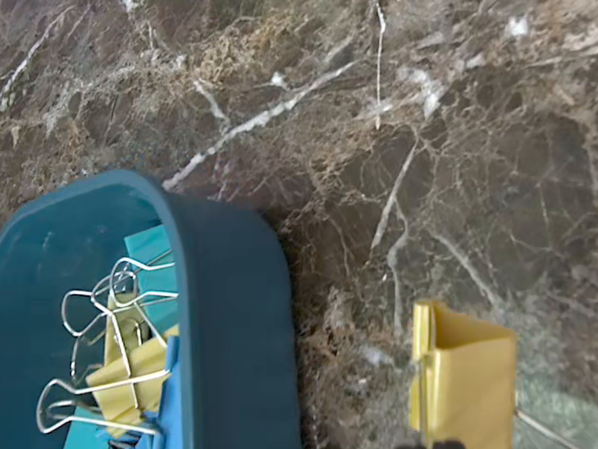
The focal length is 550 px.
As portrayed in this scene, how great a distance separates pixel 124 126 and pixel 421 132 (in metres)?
0.22

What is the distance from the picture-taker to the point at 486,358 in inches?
4.36

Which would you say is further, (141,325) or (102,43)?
(102,43)

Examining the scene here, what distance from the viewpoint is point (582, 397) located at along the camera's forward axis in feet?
0.56

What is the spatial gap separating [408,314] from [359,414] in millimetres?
45

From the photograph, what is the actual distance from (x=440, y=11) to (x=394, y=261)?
0.315 feet

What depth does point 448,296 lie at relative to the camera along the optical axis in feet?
0.67

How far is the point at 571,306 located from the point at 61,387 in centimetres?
26.7

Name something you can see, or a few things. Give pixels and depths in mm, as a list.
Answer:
- yellow clip [466,377]: 110 mm

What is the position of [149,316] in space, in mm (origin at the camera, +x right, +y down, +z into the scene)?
(-68, 40, 298)

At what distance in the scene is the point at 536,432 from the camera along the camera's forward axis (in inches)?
7.08

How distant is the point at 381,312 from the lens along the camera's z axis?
0.23m

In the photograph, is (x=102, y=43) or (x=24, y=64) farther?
(x=24, y=64)

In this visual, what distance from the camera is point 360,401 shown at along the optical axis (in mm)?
232

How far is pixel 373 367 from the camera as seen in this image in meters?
0.23

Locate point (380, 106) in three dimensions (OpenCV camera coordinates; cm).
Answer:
(3.6, -4.7, 23.0)

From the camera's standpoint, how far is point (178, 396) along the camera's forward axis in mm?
257

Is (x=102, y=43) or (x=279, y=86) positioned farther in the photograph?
(x=102, y=43)
